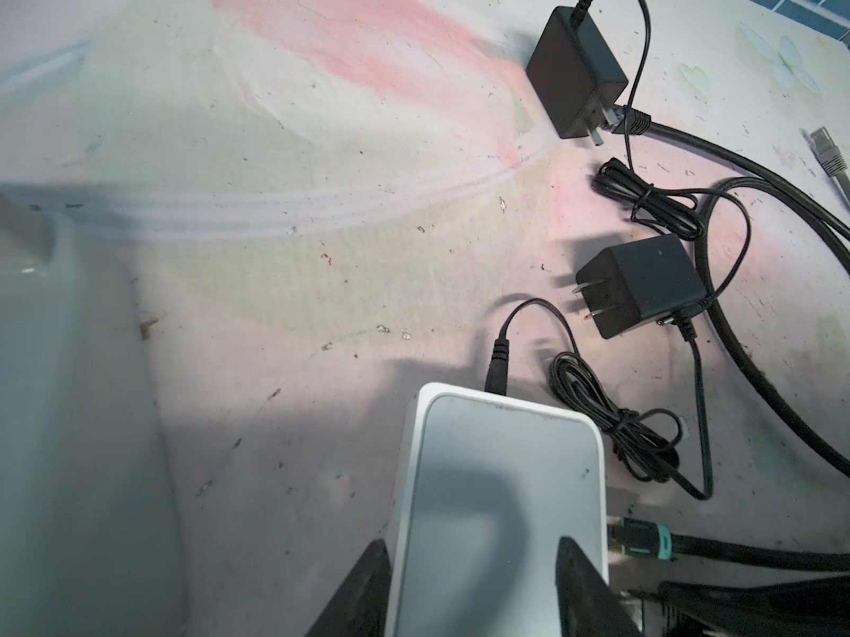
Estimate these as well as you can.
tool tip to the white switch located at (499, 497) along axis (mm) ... 15
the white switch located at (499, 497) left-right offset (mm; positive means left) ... -9
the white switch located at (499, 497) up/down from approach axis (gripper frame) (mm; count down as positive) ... -4
